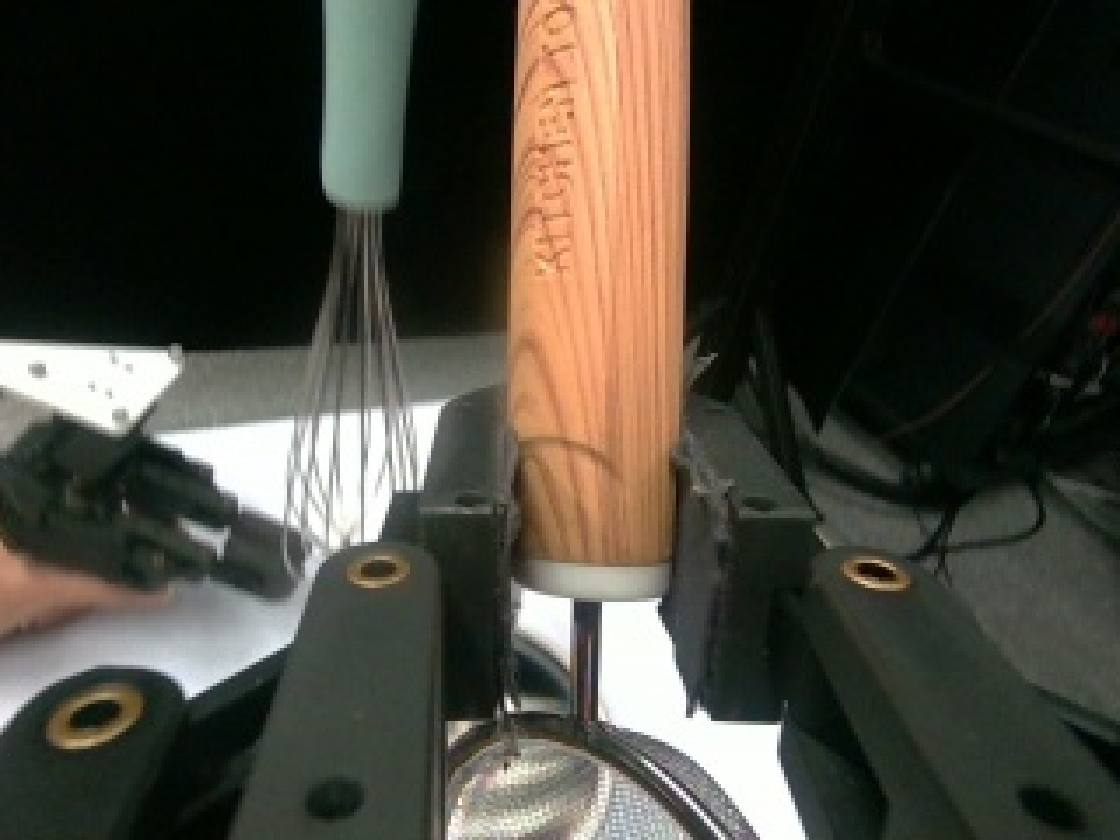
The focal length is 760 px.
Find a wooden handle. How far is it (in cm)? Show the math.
Position in the image: (603, 47)
Endpoints: (514, 296), (682, 300)
Span in the image = √((682 - 514)² + (300 - 296)²) = 168 px
True span ≈ 2.0 cm
Depth = focal length · true span / span in the image = 760 · 2.0 / 168 = 9.0 cm
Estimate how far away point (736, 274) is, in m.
1.477
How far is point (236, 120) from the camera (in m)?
1.123
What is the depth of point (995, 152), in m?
1.330
